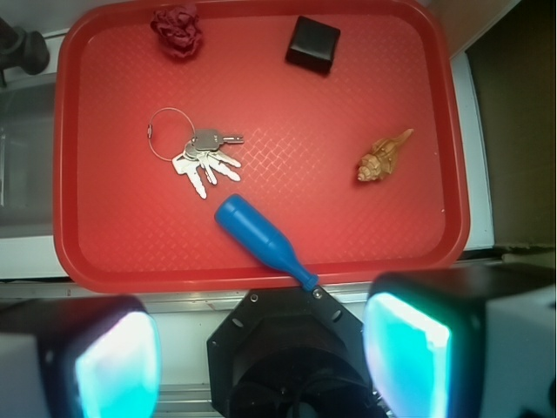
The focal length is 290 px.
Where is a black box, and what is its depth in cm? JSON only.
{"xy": [313, 44], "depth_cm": 28.8}
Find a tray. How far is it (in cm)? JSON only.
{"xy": [88, 252], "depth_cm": 28.8}
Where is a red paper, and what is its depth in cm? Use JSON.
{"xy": [178, 30], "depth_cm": 28.1}
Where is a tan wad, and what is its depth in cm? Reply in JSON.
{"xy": [383, 157], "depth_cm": 26.5}
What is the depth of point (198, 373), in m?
0.287
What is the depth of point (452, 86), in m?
0.290
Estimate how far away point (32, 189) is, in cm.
30.3
